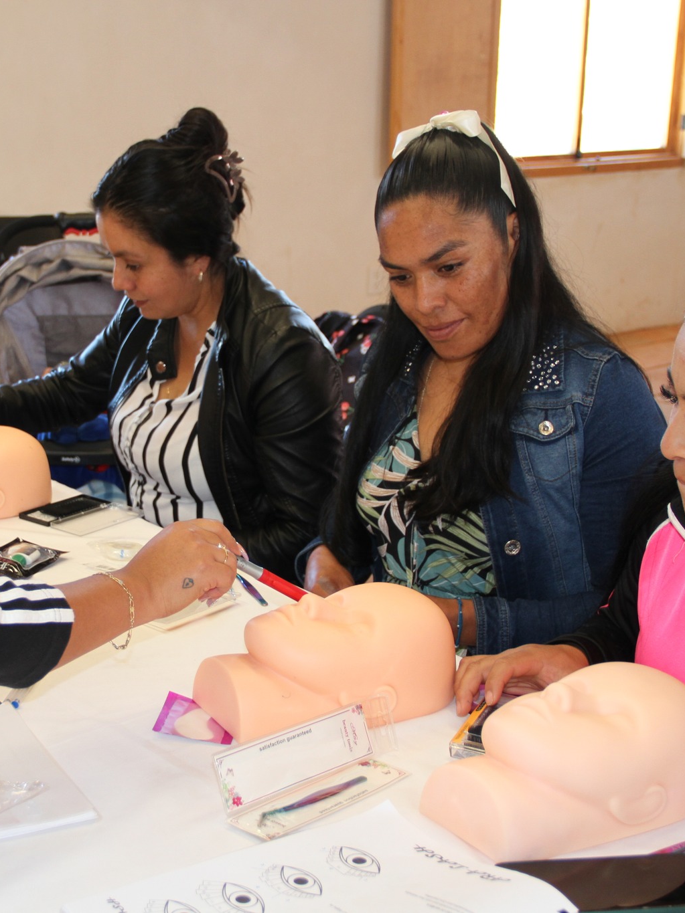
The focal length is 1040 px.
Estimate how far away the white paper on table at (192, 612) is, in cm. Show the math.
Edge pixels: (151, 626), (236, 594)
Physical size ≈ 14.3 cm
Size in pixels = √((236 - 151)² + (626 - 594)²) = 91 px
Distance from the camera = focal length × physical size / size in pixels = 1040 × 14.3 / 91 = 163.4 cm
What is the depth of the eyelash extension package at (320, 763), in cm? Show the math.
Edge pixels: (231, 823), (390, 765)
Physical size ≈ 18.8 cm
Size in pixels = √((390 - 231)² + (823 - 765)²) = 169 px
Distance from the camera = focal length × physical size / size in pixels = 1040 × 18.8 / 169 = 115.7 cm
